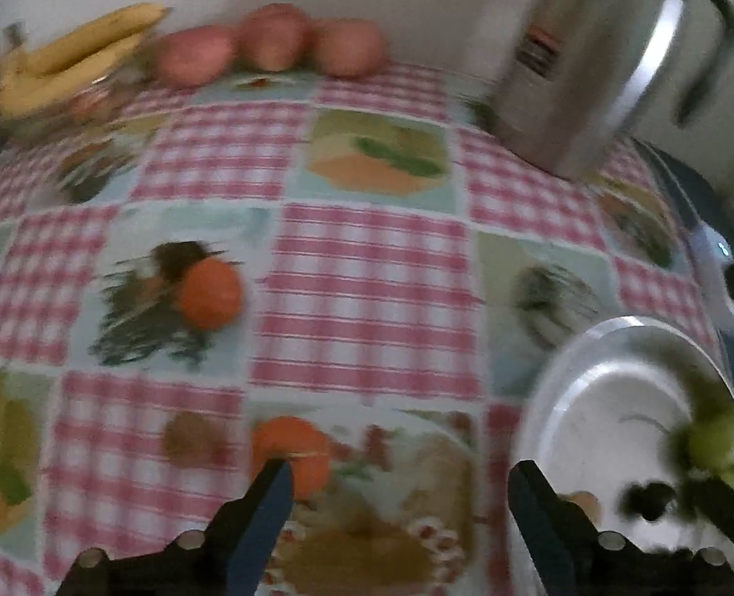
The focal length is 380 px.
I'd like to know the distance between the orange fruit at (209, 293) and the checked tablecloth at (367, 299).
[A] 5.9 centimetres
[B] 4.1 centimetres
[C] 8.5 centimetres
C
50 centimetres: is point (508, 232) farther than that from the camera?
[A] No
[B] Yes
A
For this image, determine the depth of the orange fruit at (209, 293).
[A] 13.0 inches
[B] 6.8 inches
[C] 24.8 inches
B
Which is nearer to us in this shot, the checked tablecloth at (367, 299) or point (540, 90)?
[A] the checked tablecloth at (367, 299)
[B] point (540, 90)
A
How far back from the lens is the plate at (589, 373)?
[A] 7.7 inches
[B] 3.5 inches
A
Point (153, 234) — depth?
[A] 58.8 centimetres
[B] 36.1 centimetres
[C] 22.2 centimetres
C
